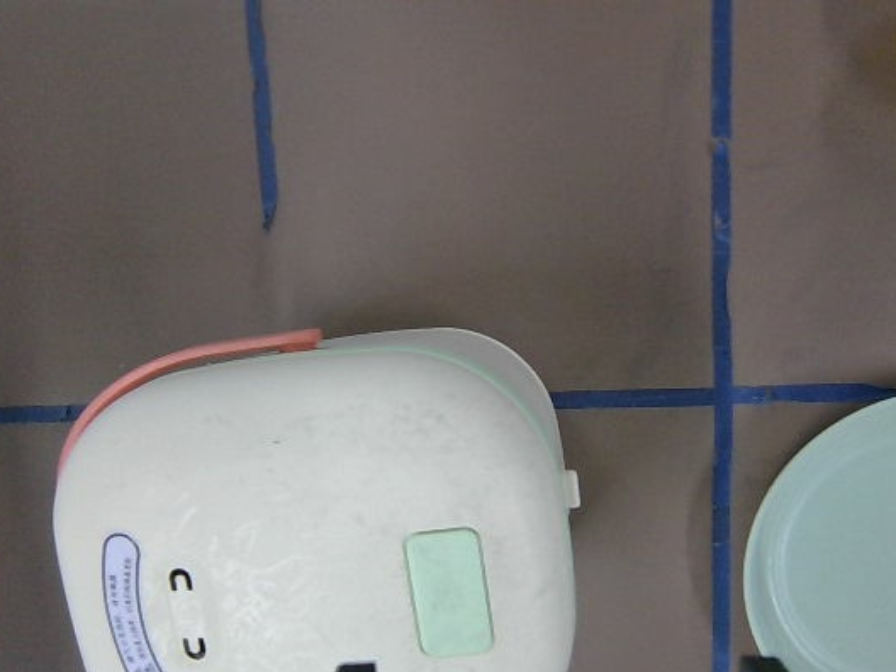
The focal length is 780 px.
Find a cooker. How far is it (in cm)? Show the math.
Pixel: (309, 560)
Opposite edges: (58, 559), (571, 552)
Span in the image = √((571 - 58)² + (559 - 552)²) = 513 px
Actual span ≈ 18.5 cm
Distance = focal length × actual span / span in the image = 780 × 18.5 / 513 = 28.1 cm
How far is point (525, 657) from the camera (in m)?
0.274
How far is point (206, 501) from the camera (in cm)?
27.0
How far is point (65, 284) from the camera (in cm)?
45.3
